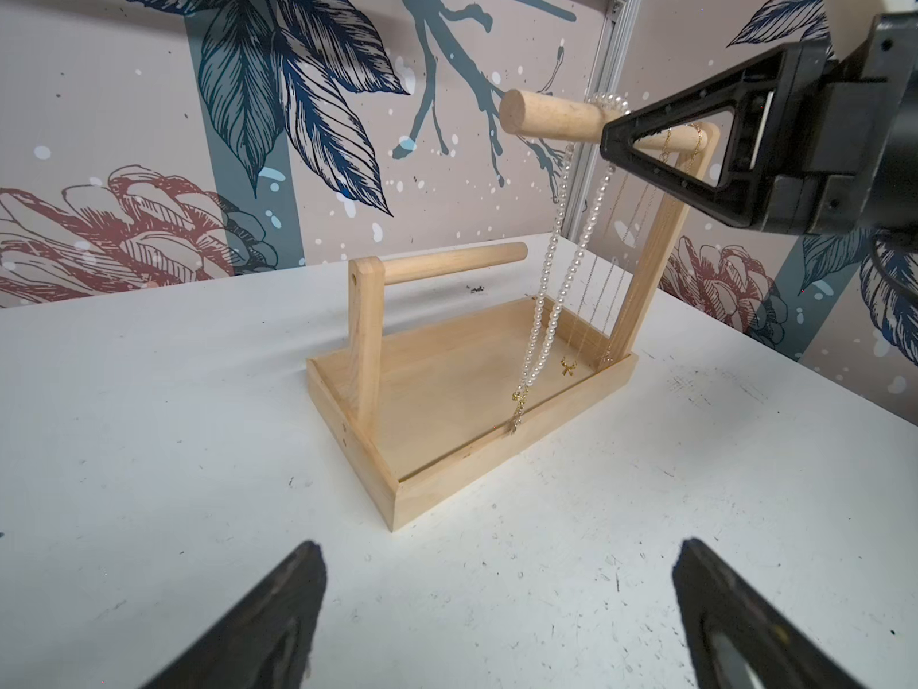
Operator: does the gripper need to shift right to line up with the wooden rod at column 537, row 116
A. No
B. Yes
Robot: B.
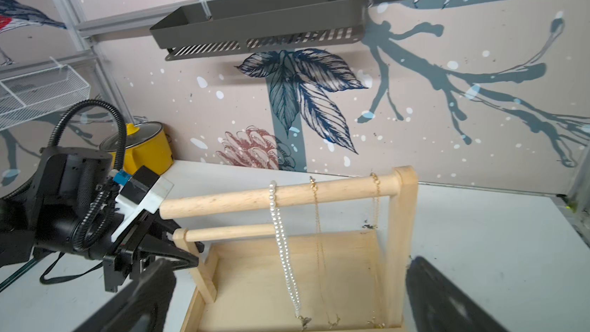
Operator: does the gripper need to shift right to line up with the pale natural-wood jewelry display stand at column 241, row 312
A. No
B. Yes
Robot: A.
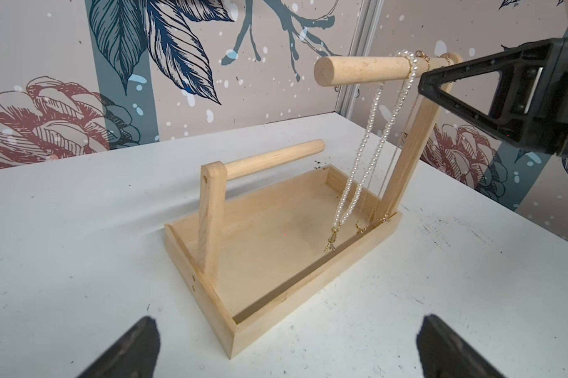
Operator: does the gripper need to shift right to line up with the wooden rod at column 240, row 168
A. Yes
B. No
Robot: B.
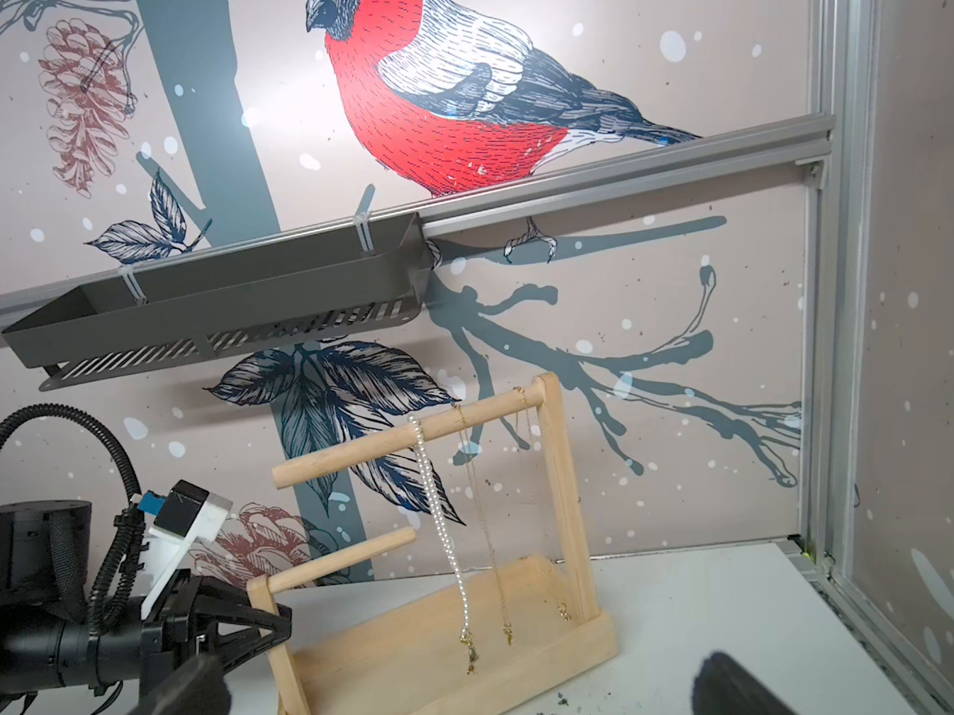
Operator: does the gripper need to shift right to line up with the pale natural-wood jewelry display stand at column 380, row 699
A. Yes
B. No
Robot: B.
